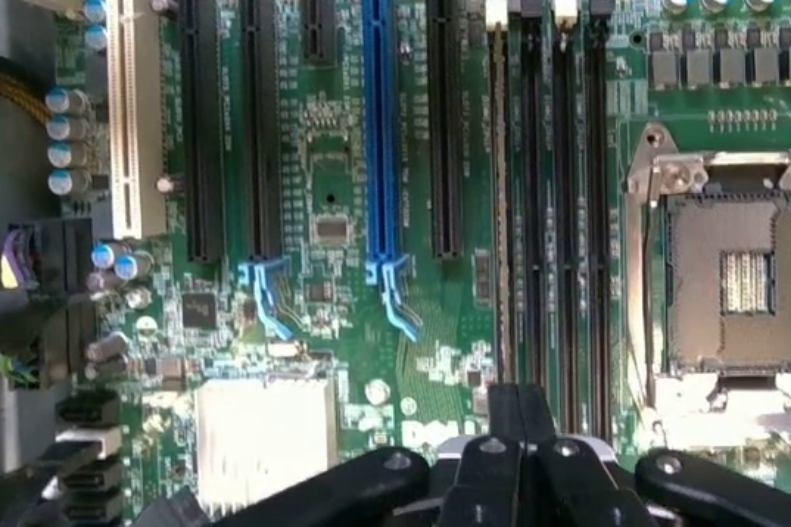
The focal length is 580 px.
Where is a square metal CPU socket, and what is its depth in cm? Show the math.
Location: (744, 255)
Endpoints: (746, 196), (746, 373)
Size in pixels = 373 − 196 = 177 px
True size ≈ 5.7 cm
Distance = focal length × true size / size in pixels = 580 × 5.7 / 177 = 18.7 cm
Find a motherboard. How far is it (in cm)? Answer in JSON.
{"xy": [417, 131], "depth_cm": 19.4}
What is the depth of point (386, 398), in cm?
19.6
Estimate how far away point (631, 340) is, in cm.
18.9
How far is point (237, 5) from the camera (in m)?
0.196
